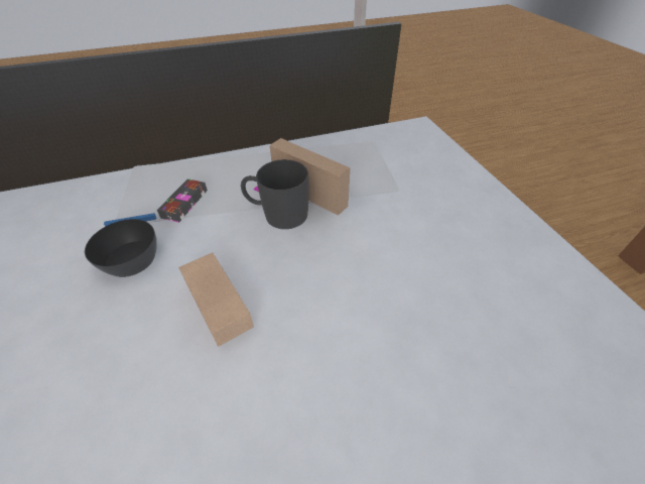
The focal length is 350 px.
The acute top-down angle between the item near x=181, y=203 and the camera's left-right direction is 72°.
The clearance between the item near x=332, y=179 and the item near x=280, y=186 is 13mm.
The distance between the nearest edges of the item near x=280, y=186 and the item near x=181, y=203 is 113mm.
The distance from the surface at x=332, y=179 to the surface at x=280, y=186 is 119mm.
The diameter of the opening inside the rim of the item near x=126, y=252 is 112mm.
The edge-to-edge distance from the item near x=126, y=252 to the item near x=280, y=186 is 174mm.
